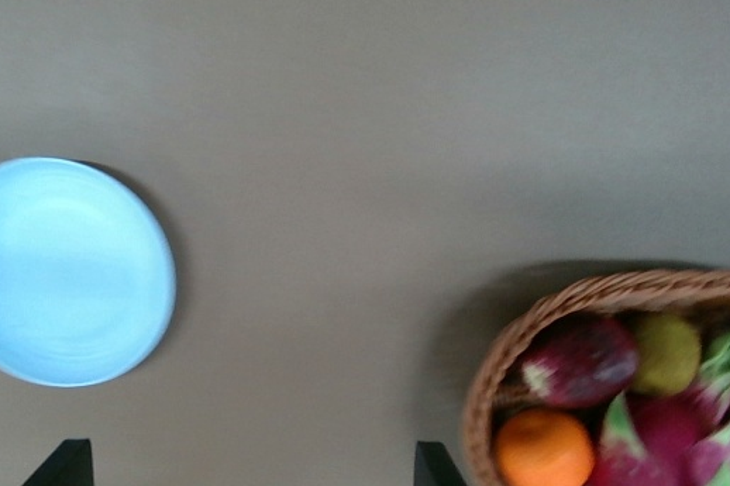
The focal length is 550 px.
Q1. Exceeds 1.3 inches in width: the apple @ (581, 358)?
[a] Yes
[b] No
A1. [a] Yes

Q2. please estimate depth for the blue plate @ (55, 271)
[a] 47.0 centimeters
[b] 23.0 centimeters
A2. [a] 47.0 centimeters

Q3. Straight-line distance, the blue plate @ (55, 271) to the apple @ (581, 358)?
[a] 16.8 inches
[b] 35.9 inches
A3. [a] 16.8 inches

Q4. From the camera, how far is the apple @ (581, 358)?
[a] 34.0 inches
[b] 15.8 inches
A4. [b] 15.8 inches

